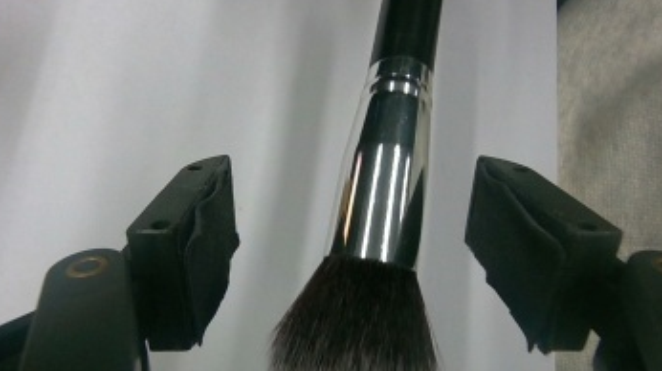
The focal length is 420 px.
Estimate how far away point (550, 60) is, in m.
0.21
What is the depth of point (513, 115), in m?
0.20
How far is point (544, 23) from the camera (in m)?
0.21
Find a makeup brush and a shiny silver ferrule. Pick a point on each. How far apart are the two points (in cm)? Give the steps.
Makeup brush: pixel (372, 347), depth ≈ 7.8 cm
Shiny silver ferrule: pixel (381, 201), depth ≈ 9.0 cm
Difference across the image ≈ 2.8 cm
Depth difference = 9.0 - 7.8 = 1.2 cm
Distance = √(difference across the image² + depth difference²) = √(2.8² + 1.2²) = 3.0 cm
